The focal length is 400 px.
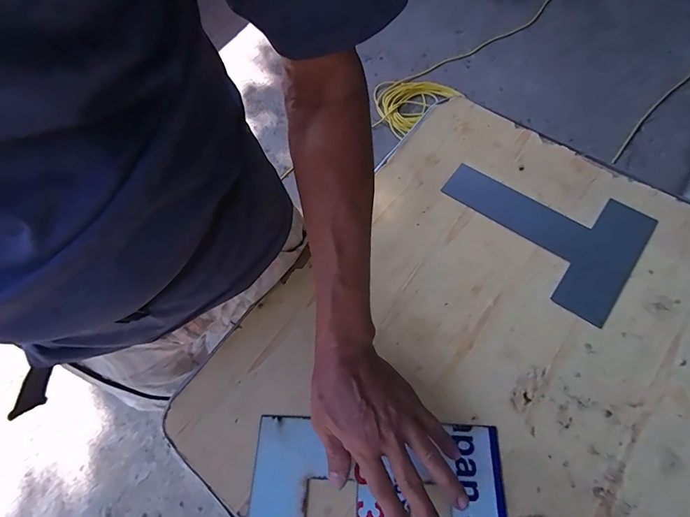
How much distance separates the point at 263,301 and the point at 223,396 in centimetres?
11.6

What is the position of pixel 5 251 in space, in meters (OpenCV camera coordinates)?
(-0.194, -0.004, 0.229)

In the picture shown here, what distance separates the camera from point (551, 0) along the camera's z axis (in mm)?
1970

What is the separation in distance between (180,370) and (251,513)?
0.922 ft

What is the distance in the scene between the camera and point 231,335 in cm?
47.3

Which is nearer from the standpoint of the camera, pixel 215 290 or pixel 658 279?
pixel 215 290

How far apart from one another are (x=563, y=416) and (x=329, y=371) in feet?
0.850

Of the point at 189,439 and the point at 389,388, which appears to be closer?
the point at 389,388

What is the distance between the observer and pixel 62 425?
120.7 cm

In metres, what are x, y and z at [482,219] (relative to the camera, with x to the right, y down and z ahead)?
(0.183, -0.052, 0.531)

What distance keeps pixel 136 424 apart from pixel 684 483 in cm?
122.3

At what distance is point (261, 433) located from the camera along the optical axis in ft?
1.391

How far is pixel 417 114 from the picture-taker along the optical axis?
1.629 metres

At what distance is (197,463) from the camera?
41.0 centimetres

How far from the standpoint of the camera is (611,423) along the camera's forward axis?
0.414 metres

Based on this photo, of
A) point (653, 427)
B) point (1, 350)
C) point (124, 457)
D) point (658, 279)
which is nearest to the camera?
point (653, 427)

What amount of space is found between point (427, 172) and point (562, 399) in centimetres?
33.1

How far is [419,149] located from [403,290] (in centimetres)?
22.8

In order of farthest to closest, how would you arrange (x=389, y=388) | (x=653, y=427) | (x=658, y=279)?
(x=658, y=279), (x=653, y=427), (x=389, y=388)

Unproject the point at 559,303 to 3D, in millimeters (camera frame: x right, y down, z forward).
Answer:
(256, 54, 478)

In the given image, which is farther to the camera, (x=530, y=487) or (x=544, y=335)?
(x=544, y=335)

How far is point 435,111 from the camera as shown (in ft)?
2.025

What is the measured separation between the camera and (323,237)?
356mm
